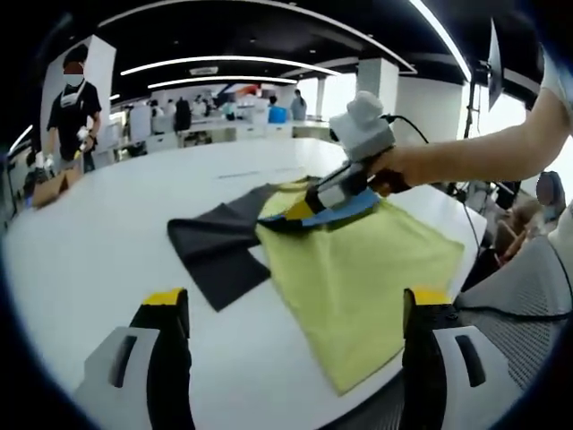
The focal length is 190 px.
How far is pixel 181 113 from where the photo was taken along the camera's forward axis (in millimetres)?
1738

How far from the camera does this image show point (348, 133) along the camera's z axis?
0.664 ft

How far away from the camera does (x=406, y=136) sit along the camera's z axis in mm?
3764

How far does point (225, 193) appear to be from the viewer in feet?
1.421

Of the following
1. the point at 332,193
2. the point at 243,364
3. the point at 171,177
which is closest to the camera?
the point at 243,364

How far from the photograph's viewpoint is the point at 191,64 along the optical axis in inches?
136.94

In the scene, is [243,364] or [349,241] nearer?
[243,364]

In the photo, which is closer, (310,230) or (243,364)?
(243,364)

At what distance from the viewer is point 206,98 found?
4797mm

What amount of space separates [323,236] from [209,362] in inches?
9.76

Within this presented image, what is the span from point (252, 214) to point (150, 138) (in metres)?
2.282

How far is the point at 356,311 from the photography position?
191mm

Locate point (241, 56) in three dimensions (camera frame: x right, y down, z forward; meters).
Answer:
(-1.374, -4.010, 3.569)

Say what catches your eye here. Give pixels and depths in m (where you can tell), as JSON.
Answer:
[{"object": "white worktop", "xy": [89, 233]}, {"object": "dark grey sleeve", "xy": [216, 252], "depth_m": 0.258}, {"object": "shirt", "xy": [358, 260], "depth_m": 0.269}]

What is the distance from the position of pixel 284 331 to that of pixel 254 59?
18.460ft

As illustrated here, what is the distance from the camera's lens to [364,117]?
0.606 feet

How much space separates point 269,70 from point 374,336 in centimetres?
690.1

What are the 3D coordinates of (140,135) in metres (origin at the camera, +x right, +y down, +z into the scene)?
(-1.853, -0.914, 1.583)
